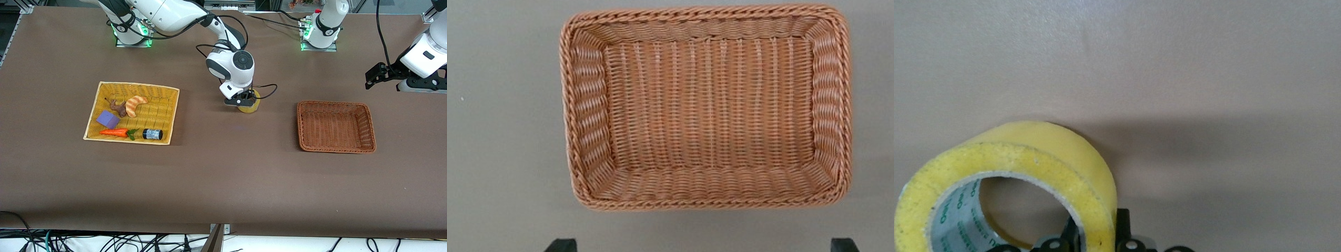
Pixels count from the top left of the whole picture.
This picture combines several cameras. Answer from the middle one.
Before I do anything, I need to know how wide the empty orange-brown wicker basket @ [706, 107] is.
Approximately 24.0 cm.
Tell me how far into the scene the empty orange-brown wicker basket @ [706, 107] sits, measured from the camera.
Approximately 57.0 cm.
Tell me the actual length of the empty orange-brown wicker basket @ [706, 107].
Approximately 34.2 cm.
